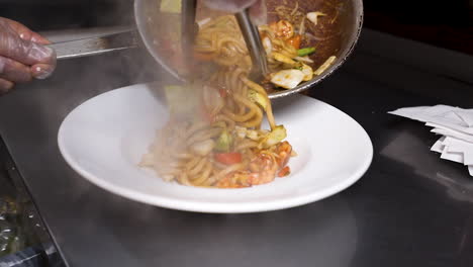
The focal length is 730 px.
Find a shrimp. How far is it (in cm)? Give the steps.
Position in the image: (260, 168)
Edges: (219, 187), (291, 151)
Span in pixels = √((291 - 219)² + (187 - 151)²) = 80 px
Real span ≈ 7.6 cm
Depth = focal length · real span / span in pixels = 730 · 7.6 / 80 = 69.3 cm
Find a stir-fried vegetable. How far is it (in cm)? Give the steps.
Position in the image: (288, 78)
Edges: (271, 80), (304, 76)
Span in pixels = √((304 - 271)² + (80 - 76)²) = 33 px
Real span ≈ 3.5 cm
Depth = focal length · real span / span in pixels = 730 · 3.5 / 33 = 77.4 cm
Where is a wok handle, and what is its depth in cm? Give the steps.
Position in the image: (91, 41)
Edges: (49, 45), (136, 37)
Span in pixels = √((136 - 49)² + (45 - 37)²) = 87 px
Real span ≈ 8.7 cm
Depth = focal length · real span / span in pixels = 730 · 8.7 / 87 = 73.0 cm
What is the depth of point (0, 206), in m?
0.716
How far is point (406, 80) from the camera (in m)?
0.958
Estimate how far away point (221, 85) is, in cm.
78.6
